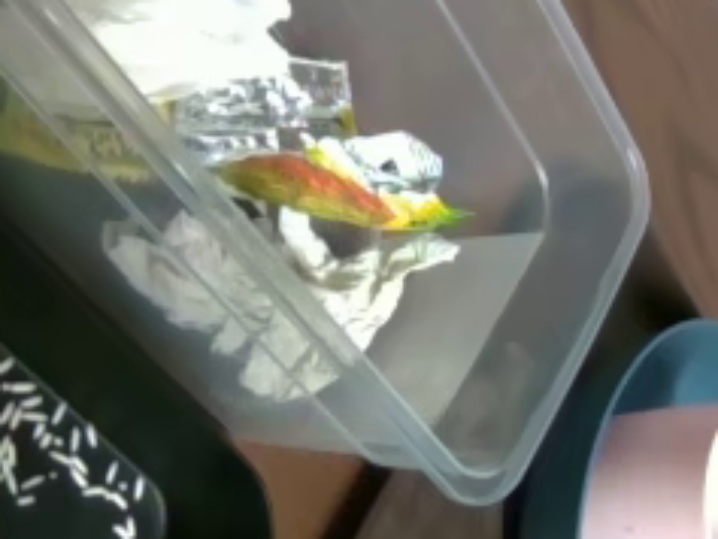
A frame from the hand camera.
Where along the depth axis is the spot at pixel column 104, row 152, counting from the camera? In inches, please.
8.8 inches or so.
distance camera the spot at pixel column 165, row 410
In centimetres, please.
Somewhere near 27.8 centimetres.
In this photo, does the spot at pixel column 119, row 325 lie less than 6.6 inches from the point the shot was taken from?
No.
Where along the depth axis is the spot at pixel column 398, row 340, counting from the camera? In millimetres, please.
Roughly 317 millimetres.
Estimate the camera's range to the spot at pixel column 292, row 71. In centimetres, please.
Looks like 31.6 centimetres.
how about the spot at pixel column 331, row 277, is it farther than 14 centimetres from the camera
Yes.
